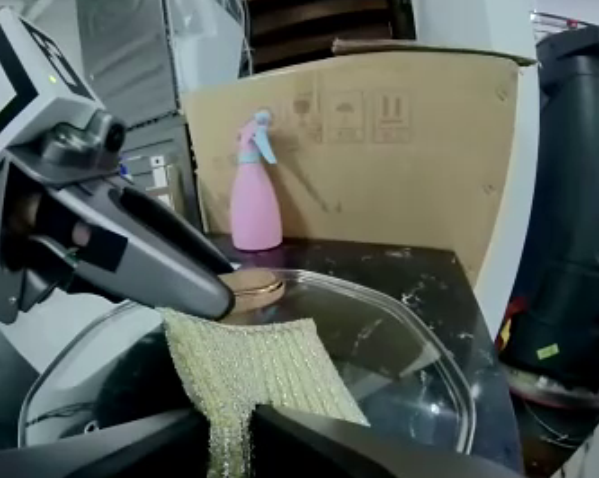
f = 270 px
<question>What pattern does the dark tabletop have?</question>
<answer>Marbled</answer>
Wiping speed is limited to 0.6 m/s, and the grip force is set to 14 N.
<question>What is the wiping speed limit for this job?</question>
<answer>The wiping speed limit is 0.6 m/s.</answer>
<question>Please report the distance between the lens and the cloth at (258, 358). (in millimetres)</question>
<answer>116</answer>
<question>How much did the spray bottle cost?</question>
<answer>Can't tell from the photo.</answer>
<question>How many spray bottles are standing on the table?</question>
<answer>There is one spray bottle.</answer>
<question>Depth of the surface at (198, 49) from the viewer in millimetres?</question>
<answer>758</answer>
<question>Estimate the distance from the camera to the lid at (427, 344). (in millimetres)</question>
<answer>204</answer>
